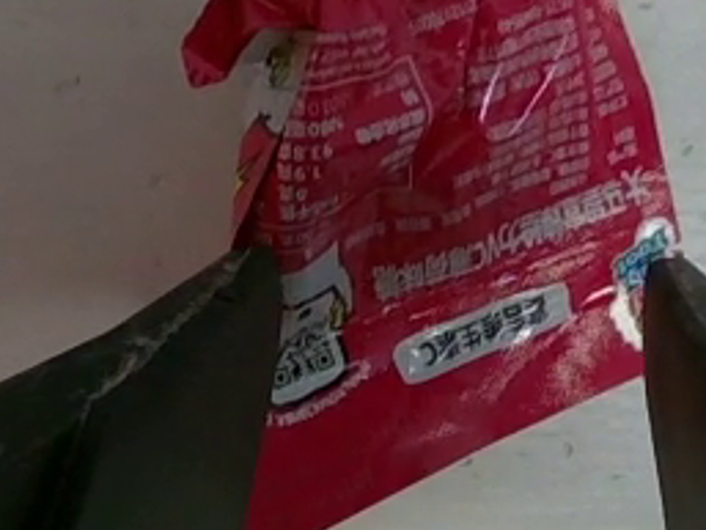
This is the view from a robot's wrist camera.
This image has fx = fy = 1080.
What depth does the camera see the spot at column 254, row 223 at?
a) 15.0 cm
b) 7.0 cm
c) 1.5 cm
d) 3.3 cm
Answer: a
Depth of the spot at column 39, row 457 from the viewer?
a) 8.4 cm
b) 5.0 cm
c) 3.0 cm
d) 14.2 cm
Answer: a
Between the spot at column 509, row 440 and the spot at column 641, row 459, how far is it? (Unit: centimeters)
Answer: 2.6 cm.
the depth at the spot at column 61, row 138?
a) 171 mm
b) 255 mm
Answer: a
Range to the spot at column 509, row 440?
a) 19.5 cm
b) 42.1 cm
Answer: a
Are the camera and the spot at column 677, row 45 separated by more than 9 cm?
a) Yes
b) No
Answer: a
